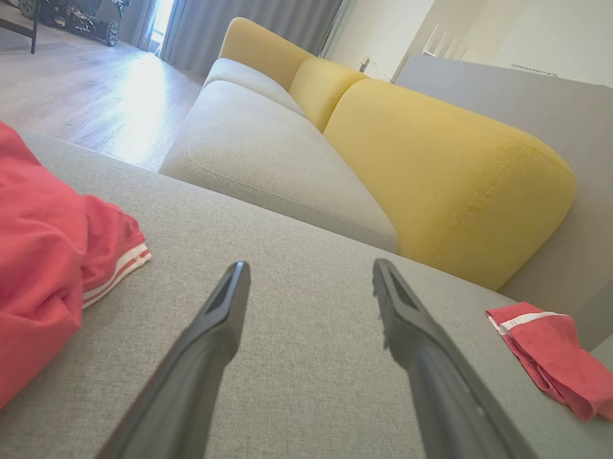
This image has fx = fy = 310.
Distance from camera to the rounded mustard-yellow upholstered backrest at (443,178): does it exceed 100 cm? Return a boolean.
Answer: False
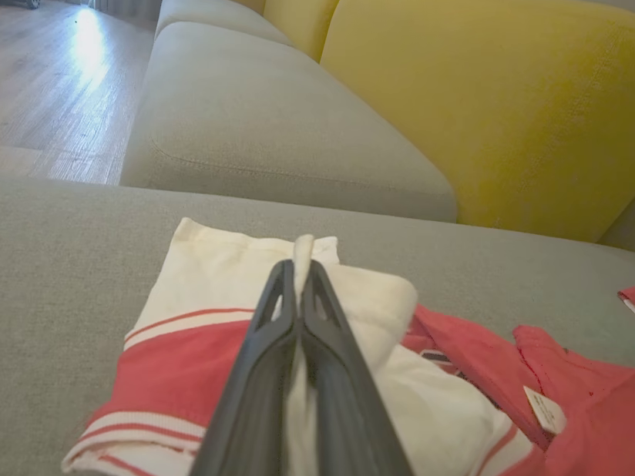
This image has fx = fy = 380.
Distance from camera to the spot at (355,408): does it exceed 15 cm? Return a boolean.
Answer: False
